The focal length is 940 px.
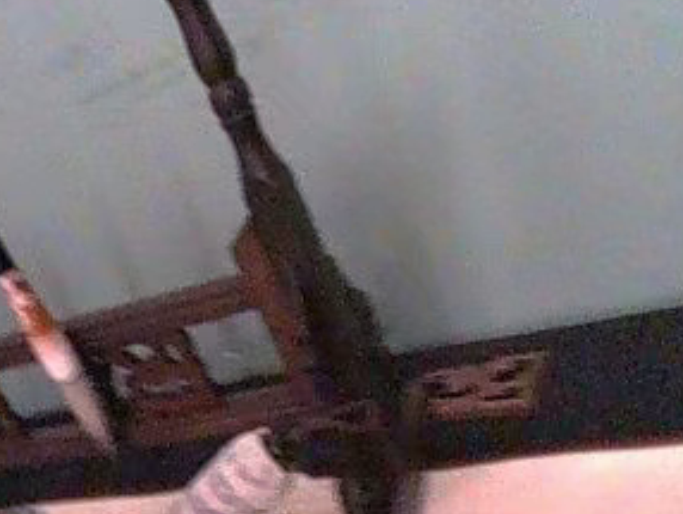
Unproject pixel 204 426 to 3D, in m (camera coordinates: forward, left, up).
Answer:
(0.338, 0.050, -0.062)

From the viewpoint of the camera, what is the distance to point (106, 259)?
1.535 ft

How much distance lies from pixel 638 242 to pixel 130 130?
22.1cm

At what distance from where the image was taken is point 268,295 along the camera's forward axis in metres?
0.300

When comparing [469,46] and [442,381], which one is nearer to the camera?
[469,46]

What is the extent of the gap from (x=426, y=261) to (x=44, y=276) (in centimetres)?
20.2

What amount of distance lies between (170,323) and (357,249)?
126 mm

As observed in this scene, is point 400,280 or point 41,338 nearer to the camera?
point 41,338

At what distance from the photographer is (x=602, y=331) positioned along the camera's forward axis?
0.400 metres

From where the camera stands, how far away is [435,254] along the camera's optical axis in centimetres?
42.0

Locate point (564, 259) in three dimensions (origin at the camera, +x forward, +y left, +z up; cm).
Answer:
(40.5, -9.0, -0.2)

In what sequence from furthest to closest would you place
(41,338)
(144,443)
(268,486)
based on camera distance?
(144,443) → (41,338) → (268,486)

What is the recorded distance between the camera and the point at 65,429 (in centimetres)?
35.9

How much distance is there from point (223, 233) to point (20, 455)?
0.141 metres

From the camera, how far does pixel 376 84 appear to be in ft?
1.270

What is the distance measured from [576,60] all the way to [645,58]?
0.023m

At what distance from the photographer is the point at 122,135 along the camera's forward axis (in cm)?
42.9

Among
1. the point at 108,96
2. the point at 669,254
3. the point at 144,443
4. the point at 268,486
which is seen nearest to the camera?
the point at 268,486

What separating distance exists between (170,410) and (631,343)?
180mm

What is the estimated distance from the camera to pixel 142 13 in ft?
1.301

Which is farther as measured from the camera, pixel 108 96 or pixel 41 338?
pixel 108 96

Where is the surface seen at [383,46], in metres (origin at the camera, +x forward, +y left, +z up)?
(0.379, -0.015, 0.080)

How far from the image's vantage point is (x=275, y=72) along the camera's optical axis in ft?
1.295
